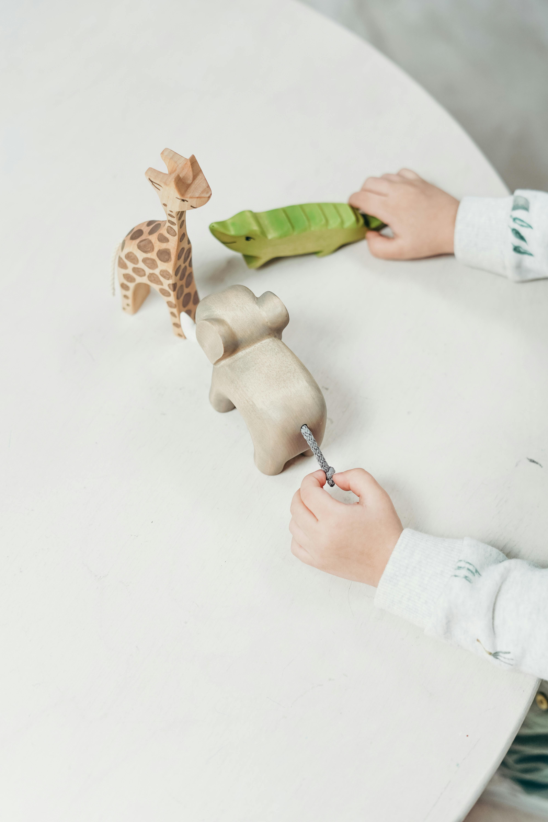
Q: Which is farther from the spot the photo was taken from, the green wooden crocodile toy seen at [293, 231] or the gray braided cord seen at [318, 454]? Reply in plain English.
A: Of the green wooden crocodile toy seen at [293, 231] and the gray braided cord seen at [318, 454], the one sitting further away is the green wooden crocodile toy.
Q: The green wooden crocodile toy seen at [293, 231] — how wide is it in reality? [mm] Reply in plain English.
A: The estimated width of the green wooden crocodile toy seen at [293, 231] is 33 mm.
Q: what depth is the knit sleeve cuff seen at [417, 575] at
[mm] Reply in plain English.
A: Measured from the camera, the knit sleeve cuff seen at [417, 575] is 521 mm away.
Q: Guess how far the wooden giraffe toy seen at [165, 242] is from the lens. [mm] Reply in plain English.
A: In this image, the depth of the wooden giraffe toy seen at [165, 242] is roughly 550 mm.
